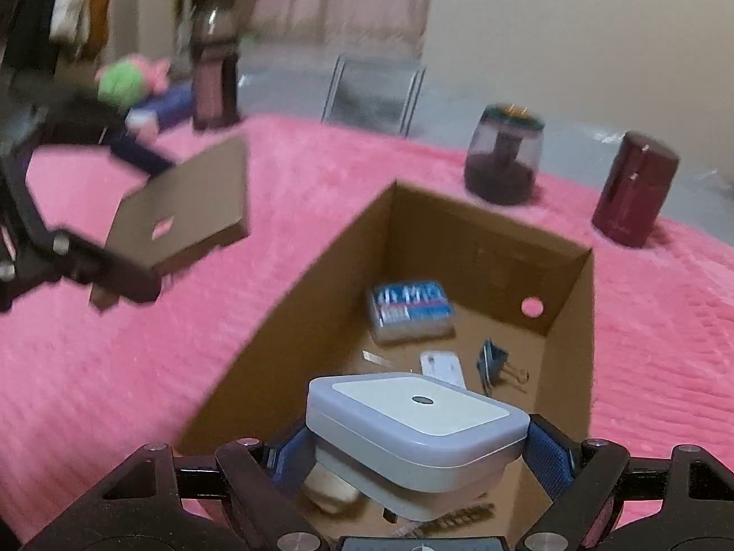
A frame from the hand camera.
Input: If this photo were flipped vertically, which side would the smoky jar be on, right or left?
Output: right
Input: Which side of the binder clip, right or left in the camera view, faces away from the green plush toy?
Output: right
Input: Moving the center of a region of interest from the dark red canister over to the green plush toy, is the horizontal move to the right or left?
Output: left
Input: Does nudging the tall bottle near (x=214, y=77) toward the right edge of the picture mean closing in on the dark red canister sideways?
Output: yes
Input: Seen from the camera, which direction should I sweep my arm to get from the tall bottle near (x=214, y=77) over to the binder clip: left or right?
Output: right
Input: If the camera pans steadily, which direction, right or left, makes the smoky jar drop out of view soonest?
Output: left
